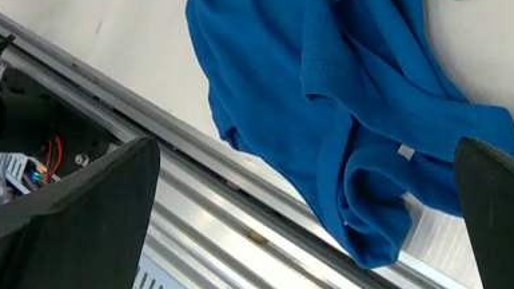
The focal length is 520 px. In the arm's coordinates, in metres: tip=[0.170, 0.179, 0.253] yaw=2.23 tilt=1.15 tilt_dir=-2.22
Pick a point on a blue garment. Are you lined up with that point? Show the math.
Blue garment: at (306, 48)
Going straight down, the gripper lands at: (483, 172)
Error right in the picture ≈ -0.104 m
Error up in the picture ≈ 0.088 m
Picture right, in the arm's axes = (cos(yaw), sin(yaw)) = (cos(2.23), sin(2.23)) = (-0.612, 0.790)
Picture up, in the arm's axes = (-sin(yaw), cos(yaw)) = (-0.790, -0.612)
Move = error right × picture right + error up × picture up = -0.104 × (-0.612, 0.790) + 0.088 × (-0.790, -0.612) = (-0.006, -0.136) m
New position = tip + move = (0.170, 0.179) + (-0.006, -0.136) = (0.164, 0.043) m
Length of the move = √((-0.006)² + (-0.136)²) = 0.136 m
Lined up (within 0.02 m)? 0.136 ≥ 0.02, so no
